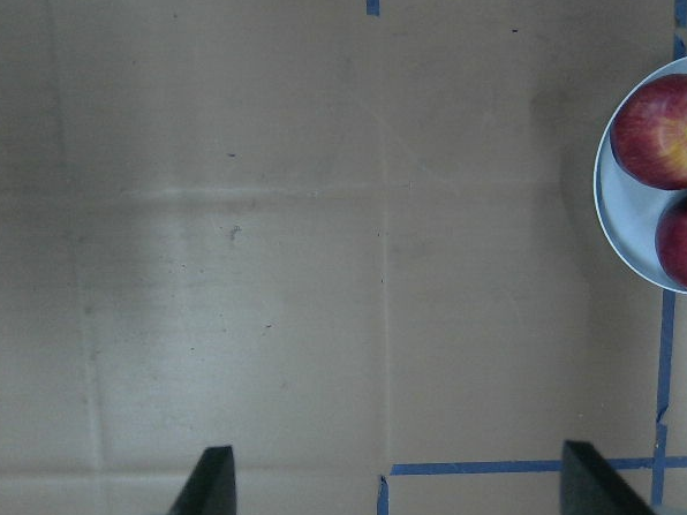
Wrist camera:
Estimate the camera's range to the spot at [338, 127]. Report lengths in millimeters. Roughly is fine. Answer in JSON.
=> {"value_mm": 421}
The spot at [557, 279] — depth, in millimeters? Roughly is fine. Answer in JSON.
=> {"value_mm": 430}
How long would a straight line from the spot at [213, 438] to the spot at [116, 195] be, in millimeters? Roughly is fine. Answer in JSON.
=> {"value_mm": 215}
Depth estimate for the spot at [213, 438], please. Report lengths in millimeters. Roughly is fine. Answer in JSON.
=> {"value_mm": 451}
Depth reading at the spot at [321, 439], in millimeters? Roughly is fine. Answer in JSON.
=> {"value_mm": 450}
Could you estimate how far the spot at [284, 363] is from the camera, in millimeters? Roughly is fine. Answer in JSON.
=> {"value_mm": 443}
